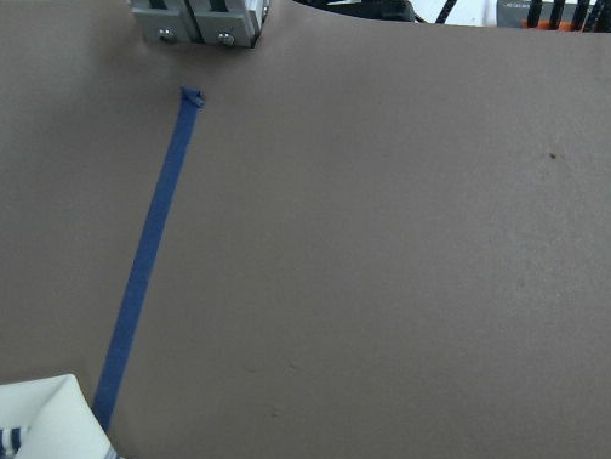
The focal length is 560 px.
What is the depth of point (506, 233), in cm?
25.9
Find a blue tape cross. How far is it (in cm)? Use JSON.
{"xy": [112, 375], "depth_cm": 24.5}
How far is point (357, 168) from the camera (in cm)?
27.6
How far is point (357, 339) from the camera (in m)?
0.244
